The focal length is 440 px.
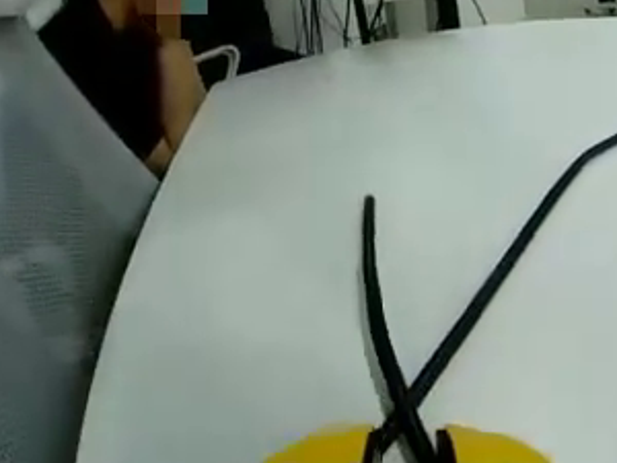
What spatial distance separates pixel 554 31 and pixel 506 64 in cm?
18.2

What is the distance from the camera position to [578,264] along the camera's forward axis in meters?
0.16

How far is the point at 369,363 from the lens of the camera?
153 millimetres

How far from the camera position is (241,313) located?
0.19m

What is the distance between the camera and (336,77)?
0.45 m

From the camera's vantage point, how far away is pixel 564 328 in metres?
0.14

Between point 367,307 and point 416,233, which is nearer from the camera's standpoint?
point 367,307

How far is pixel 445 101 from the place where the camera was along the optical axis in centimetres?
32.7

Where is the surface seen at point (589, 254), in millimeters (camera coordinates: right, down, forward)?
(121, 10, 160)

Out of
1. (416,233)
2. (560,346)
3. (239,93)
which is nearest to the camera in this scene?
(560,346)

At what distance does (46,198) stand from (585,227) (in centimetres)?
32.1

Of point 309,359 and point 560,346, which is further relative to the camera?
point 309,359

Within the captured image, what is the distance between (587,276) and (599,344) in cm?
3.6

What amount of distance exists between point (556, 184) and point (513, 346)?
108 millimetres

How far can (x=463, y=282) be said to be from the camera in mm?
171

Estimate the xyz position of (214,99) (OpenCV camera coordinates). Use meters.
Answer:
(-0.119, -0.157, 0.503)

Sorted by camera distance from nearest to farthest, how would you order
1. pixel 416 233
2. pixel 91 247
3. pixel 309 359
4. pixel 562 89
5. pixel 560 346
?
pixel 560 346
pixel 309 359
pixel 416 233
pixel 91 247
pixel 562 89

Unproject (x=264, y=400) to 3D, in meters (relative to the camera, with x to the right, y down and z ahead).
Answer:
(-0.019, 0.062, 0.153)

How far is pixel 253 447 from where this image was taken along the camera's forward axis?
13.8 cm

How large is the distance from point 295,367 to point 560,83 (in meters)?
0.33

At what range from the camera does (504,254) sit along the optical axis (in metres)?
0.18

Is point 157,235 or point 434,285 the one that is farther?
point 157,235

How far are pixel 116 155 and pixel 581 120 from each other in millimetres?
353
